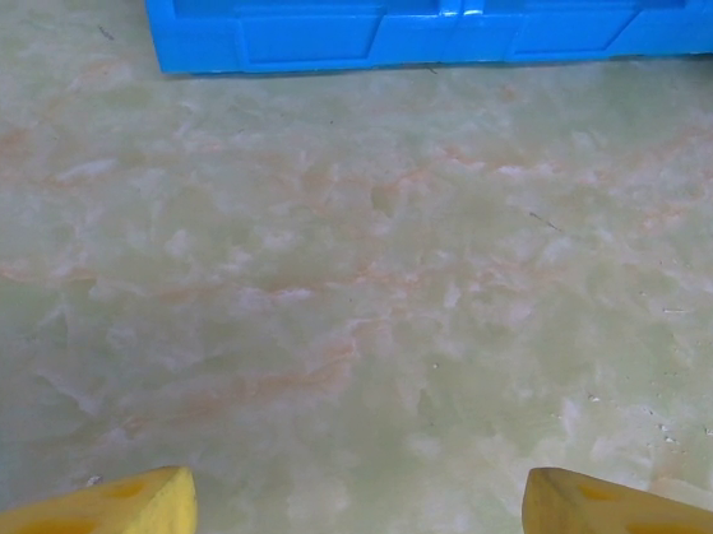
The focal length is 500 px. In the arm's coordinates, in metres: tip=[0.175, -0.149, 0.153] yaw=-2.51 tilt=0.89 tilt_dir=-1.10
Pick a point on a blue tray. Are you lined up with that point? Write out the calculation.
Blue tray: pixel (202, 35)
Going straight down, the gripper lands at: (298, 480)
Error right in the image ≈ -0.061 m
Error up in the image ≈ 0.202 m
Image right, in the arm's axes = (cos(yaw), sin(yaw)) = (cos(-2.51), sin(-2.51)) = (-0.807, -0.590)
Image up, in the arm's axes = (-sin(yaw), cos(yaw)) = (0.590, -0.807)
Move = error right × image right + error up × image up = -0.061 × (-0.807, -0.590) + 0.202 × (0.590, -0.807) = (0.168, -0.127) m
Goal = tip + move = (0.175, -0.149) + (0.168, -0.127) = (0.343, -0.276) m
Distance to move = √(0.168² + (-0.127)²) = 0.211 m
Lined up (within 0.02 m)? 0.211 ≥ 0.02, so no
